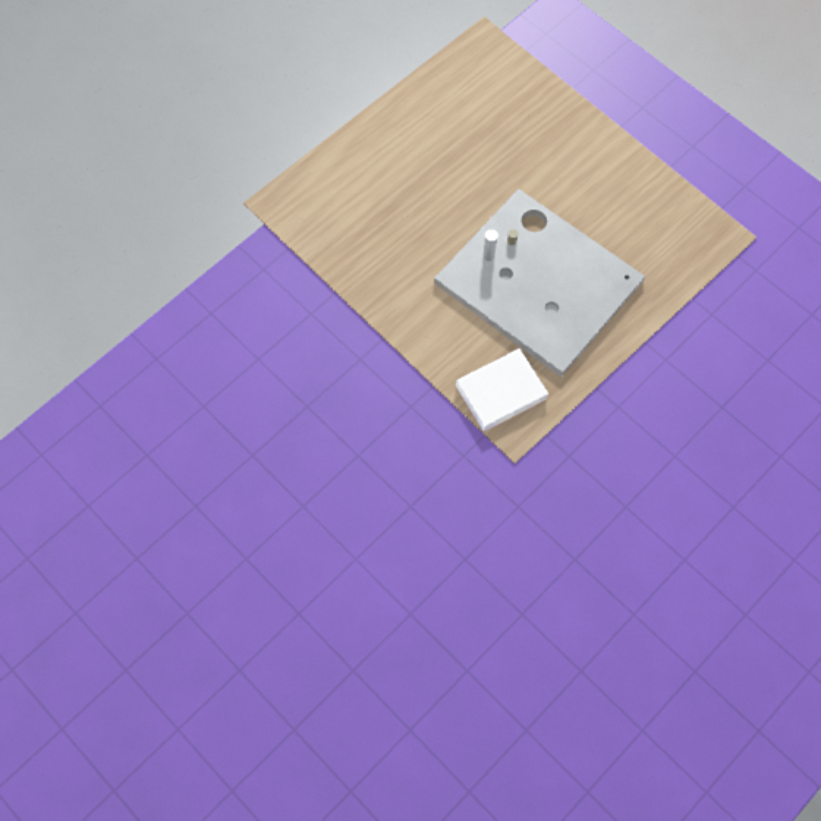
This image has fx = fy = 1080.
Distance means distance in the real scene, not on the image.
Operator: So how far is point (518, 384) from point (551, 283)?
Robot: 97 mm
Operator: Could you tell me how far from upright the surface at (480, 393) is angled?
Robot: 90 deg
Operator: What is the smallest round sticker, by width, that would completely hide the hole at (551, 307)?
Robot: 12 mm
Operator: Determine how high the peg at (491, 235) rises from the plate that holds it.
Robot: 33 mm
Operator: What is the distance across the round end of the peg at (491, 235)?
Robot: 10 mm
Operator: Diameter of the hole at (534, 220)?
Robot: 22 mm
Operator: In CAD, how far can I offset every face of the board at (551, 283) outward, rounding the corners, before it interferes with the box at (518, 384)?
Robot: 7 mm
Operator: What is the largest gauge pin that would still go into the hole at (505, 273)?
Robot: 12 mm
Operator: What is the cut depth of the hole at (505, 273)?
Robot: 5 mm
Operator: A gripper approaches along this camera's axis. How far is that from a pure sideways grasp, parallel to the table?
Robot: 68 deg
